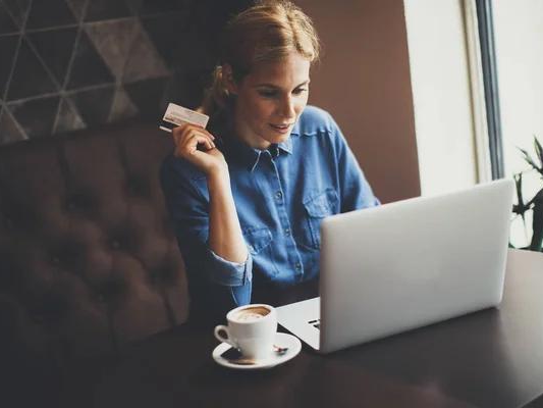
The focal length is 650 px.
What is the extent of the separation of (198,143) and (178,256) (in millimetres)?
477

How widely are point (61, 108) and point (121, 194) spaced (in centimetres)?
30

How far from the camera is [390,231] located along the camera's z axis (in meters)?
0.84

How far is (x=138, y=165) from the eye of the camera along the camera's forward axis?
5.28ft

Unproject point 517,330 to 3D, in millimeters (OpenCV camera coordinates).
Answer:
(335, 173, 891)

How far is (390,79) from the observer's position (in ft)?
5.60

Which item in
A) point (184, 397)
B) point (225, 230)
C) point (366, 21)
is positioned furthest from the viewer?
point (366, 21)

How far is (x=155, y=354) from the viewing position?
948mm

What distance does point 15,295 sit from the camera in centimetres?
149

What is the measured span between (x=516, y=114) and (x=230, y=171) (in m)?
0.90

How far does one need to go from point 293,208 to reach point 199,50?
2.24 feet

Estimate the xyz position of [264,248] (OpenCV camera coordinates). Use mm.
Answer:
(-15, 91, 1332)

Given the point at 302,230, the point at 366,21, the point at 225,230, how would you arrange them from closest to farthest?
the point at 225,230, the point at 302,230, the point at 366,21

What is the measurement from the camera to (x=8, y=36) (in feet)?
5.21

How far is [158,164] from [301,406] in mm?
1000

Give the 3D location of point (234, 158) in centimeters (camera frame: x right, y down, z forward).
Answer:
(-8, -9, 136)

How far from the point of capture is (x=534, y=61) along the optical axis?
1.73 meters

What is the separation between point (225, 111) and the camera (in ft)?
4.64

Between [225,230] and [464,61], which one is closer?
[225,230]

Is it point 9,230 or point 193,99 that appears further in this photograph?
point 193,99

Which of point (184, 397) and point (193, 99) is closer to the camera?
point (184, 397)

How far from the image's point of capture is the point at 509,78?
5.84 feet

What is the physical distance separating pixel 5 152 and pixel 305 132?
68 centimetres
